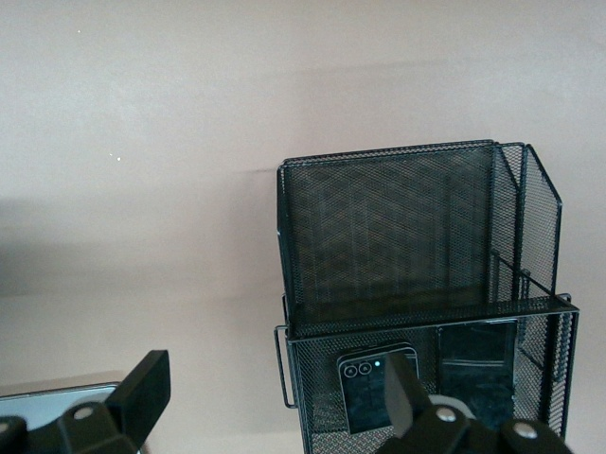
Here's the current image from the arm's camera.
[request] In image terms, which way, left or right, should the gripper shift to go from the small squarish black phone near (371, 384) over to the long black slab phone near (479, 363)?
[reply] right
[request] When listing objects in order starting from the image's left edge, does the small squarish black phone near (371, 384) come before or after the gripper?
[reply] after
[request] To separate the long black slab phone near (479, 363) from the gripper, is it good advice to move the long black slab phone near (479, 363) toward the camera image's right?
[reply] yes
